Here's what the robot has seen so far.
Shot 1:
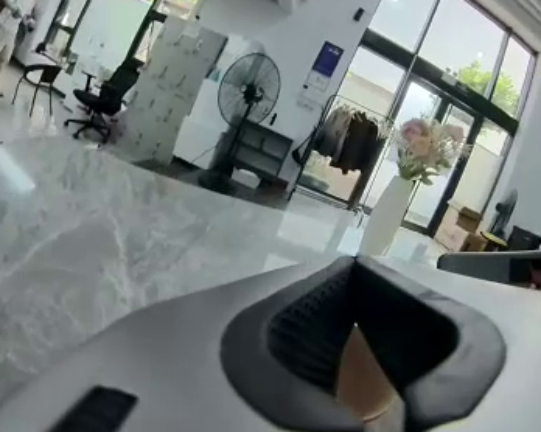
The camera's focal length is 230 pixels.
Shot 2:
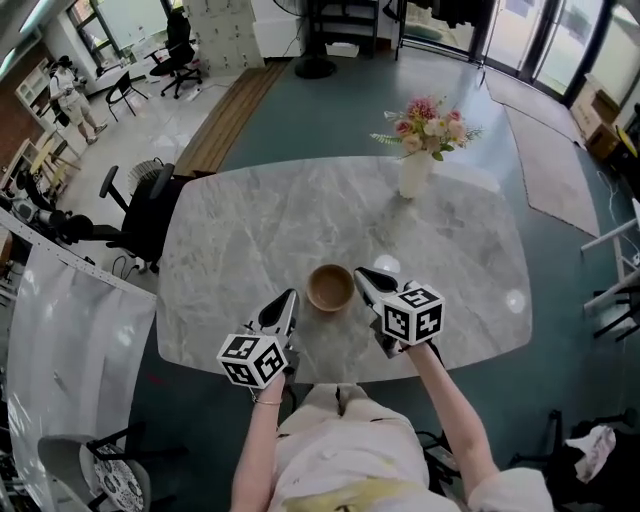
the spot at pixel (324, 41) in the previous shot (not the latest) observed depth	2.6 m
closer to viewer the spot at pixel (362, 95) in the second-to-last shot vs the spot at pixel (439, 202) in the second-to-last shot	The spot at pixel (362, 95) in the second-to-last shot
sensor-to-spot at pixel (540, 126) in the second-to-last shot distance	2.3 m
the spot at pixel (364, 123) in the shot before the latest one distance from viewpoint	2.7 m
